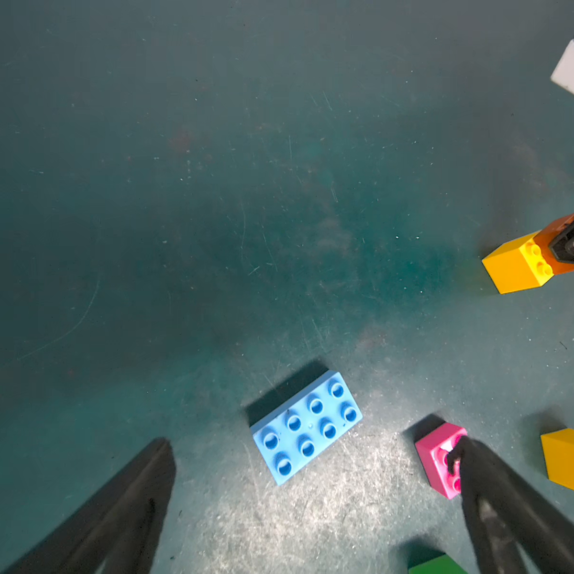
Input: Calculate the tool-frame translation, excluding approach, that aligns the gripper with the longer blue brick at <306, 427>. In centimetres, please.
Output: You'd move 0.6 centimetres to the left and 7.1 centimetres down.
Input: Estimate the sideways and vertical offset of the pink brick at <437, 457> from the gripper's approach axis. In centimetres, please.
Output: To line the gripper up with the pink brick at <437, 457> in its own frame, it should move 8.0 centimetres to the right and 10.6 centimetres down.
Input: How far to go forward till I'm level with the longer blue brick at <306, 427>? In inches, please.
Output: About 2.8 inches, forward only.
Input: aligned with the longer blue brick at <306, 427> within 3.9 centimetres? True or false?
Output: false
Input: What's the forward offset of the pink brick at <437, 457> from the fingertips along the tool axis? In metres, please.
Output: Something like 0.077 metres.
